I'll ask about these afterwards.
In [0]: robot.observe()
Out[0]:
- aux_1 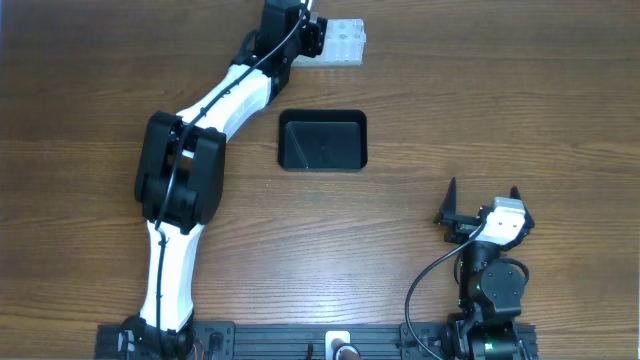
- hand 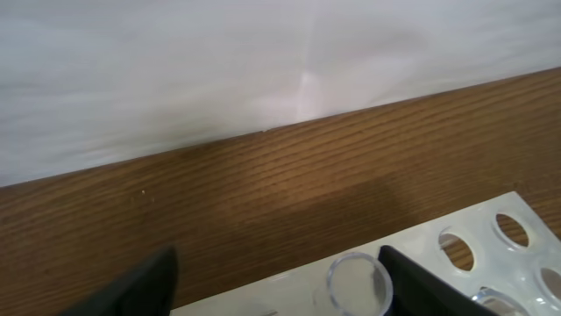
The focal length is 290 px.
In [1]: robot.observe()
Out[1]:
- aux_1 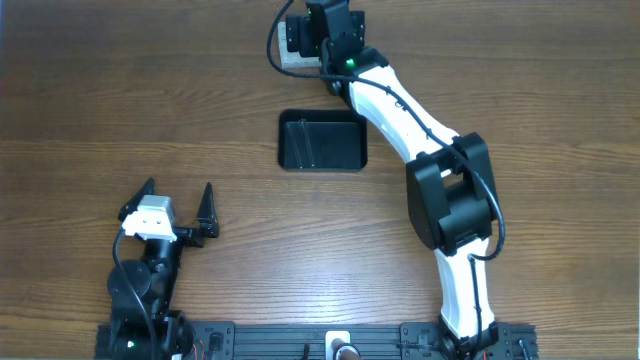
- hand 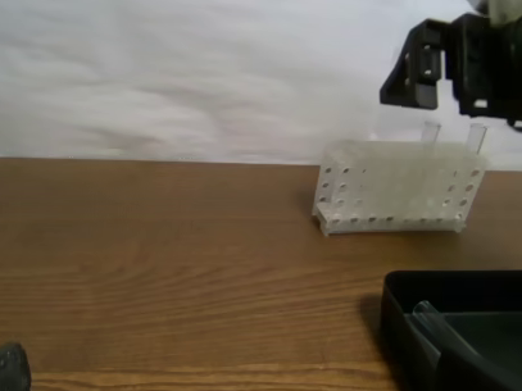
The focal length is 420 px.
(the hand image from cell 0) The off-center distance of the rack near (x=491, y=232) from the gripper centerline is 3.7 inches to the right.
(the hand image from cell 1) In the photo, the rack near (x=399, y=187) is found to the right of the gripper.
